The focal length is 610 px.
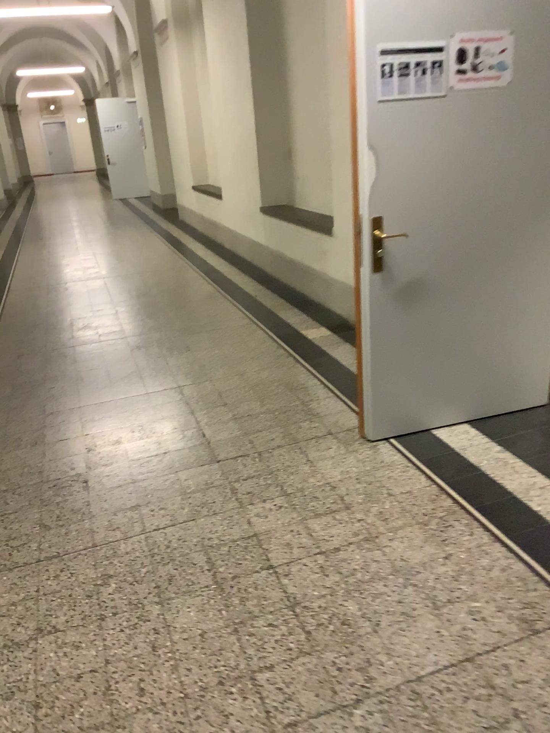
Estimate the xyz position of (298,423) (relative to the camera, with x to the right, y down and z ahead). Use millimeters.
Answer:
(125, 338, 3146)

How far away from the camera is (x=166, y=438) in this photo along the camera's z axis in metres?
3.11

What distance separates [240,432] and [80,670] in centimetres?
148

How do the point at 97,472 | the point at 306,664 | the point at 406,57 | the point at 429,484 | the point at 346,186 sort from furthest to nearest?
the point at 346,186, the point at 97,472, the point at 429,484, the point at 406,57, the point at 306,664

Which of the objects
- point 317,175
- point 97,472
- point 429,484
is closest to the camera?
point 429,484

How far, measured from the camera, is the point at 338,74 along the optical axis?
13.8 feet

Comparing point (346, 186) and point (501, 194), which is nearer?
point (501, 194)

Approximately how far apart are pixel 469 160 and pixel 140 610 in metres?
2.18

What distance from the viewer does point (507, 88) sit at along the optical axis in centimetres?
252

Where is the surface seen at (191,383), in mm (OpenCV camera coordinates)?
(-505, 156, 3748)

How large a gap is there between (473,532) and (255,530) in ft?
2.68

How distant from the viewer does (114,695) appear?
171cm

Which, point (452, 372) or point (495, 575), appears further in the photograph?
point (452, 372)

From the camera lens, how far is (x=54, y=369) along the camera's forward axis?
13.6 ft

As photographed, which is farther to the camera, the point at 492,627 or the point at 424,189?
the point at 424,189

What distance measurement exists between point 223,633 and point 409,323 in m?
1.55

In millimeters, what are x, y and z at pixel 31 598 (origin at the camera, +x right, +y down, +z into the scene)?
(-838, 831, 2102)

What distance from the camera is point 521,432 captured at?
9.48 ft

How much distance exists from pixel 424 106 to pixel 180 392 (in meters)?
2.07

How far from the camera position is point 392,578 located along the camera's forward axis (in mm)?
2061

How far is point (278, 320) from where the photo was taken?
479 cm

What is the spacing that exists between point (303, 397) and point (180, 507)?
3.67 ft

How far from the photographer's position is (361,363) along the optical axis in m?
2.77
